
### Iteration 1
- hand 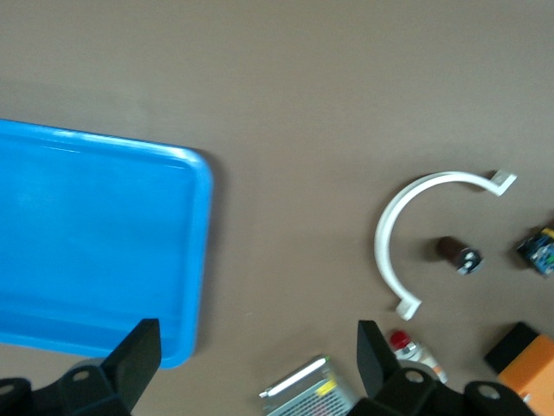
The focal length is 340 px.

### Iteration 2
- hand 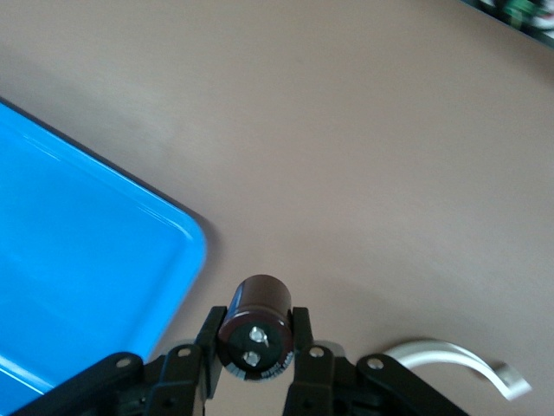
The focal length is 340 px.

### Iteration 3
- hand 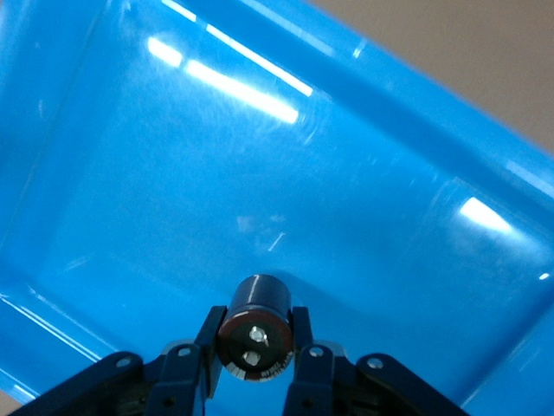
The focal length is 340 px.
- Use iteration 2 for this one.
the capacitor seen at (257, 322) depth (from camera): 130 mm.
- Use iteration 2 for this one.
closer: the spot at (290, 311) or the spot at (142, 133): The spot at (290, 311).
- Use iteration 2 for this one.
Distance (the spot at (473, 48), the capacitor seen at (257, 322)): 330 mm.
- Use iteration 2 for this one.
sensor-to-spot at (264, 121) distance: 319 mm.
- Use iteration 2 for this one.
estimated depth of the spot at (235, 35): 314 mm.
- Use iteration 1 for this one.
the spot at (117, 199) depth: 390 mm.
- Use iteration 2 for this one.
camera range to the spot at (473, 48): 313 mm.
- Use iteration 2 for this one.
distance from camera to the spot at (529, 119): 317 mm.
